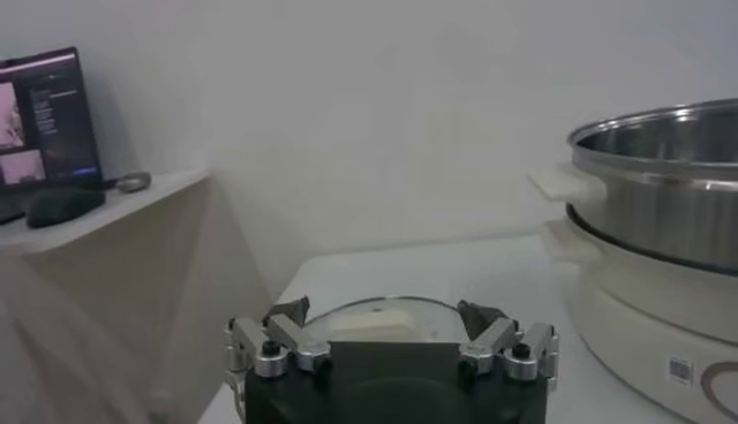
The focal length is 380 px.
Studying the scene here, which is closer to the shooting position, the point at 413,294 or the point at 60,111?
the point at 413,294

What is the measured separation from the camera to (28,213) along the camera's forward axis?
0.500 m

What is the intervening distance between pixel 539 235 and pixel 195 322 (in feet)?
2.529

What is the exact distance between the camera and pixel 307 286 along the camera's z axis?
0.661m

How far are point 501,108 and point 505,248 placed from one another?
23.7cm

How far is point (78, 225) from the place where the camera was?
489 millimetres

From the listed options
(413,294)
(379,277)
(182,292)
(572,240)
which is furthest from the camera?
(182,292)

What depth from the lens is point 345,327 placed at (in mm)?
405

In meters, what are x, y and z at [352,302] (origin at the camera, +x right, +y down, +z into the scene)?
(-0.029, 0.135, 0.580)

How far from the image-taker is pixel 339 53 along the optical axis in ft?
2.134

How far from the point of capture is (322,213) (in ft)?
2.452

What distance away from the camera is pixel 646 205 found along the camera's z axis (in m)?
0.285

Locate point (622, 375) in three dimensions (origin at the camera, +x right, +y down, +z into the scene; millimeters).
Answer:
(238, 153, 356)

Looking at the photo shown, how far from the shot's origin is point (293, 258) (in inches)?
31.08

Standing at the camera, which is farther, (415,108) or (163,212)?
(163,212)

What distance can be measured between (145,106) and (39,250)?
1.246 feet

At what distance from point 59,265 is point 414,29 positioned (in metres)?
0.958

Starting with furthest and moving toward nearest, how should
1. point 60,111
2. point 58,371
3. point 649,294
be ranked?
point 58,371 → point 60,111 → point 649,294

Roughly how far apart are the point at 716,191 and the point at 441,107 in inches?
17.85

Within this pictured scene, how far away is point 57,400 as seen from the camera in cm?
104.8

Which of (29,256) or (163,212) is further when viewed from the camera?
(29,256)

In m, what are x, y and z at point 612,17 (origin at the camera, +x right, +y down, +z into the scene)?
(0.369, -0.299, 0.572)

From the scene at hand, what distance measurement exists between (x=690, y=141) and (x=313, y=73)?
0.549 metres
